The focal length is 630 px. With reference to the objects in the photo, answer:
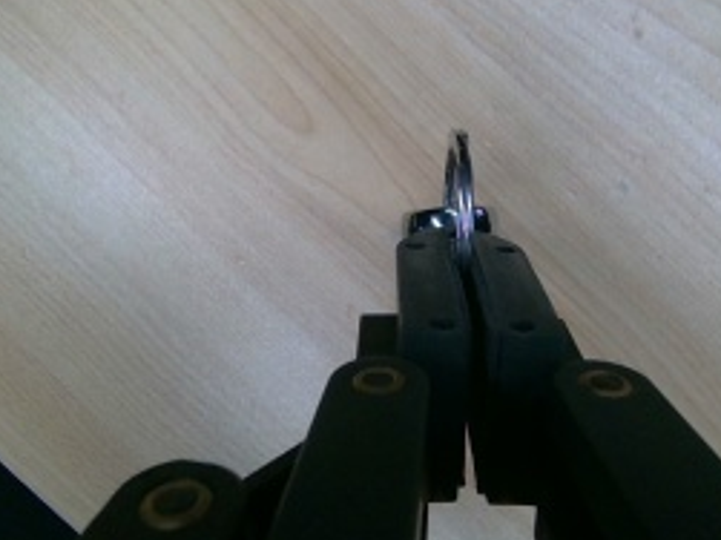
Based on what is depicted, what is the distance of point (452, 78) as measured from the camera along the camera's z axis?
0.167 meters

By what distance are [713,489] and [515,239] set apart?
0.390ft

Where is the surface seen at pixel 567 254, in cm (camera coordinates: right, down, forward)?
(5.7, -0.4, 16.8)

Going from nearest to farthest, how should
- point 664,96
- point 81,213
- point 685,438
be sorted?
point 685,438, point 664,96, point 81,213

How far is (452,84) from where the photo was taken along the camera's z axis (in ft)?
0.550

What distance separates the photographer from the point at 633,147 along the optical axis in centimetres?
16.3

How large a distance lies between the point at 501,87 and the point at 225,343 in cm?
10.4

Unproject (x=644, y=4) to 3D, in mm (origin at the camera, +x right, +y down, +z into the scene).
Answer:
(76, -71, 160)

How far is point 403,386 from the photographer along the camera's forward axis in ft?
0.235

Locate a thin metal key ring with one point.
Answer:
(458,182)

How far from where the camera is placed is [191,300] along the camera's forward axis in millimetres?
181

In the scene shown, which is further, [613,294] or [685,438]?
[613,294]

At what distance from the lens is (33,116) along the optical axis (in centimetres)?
18.2

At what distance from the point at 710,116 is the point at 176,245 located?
5.94 inches

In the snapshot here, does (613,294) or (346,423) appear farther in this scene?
(613,294)

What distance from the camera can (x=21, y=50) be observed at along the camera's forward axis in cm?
18.0

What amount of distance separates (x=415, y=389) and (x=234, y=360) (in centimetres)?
11.8

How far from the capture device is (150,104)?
0.177 meters
